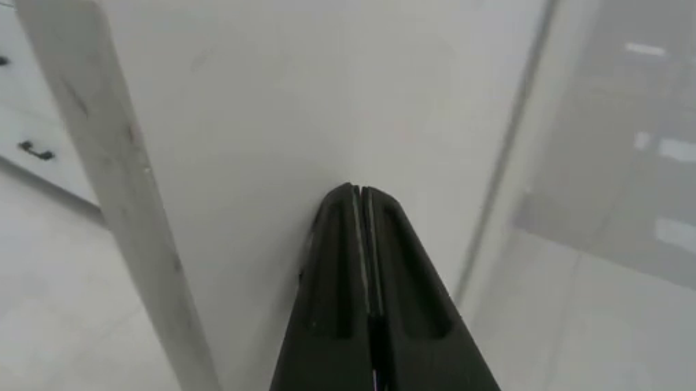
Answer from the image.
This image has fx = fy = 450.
Measured from the camera, the farther of the spot at pixel x=670, y=95 and the spot at pixel x=608, y=200 is the spot at pixel x=608, y=200.
Relative to the camera, the spot at pixel x=660, y=211 sits at a depth of ninety-nine centimetres.
The distance between the lens and the spot at pixel x=590, y=351 is ninety-four centimetres.
Seen from the camera, the spot at pixel x=633, y=325 lies at a depth of one hundred centimetres.
The spot at pixel x=103, y=258 is at a depth of one hundred seven centimetres.
Measured in 3D, the distance from the spot at pixel x=608, y=200 to the spot at pixel x=670, y=95 is twenty-five centimetres.
By my estimate, the spot at pixel x=692, y=222 is ninety-seven centimetres from the camera.
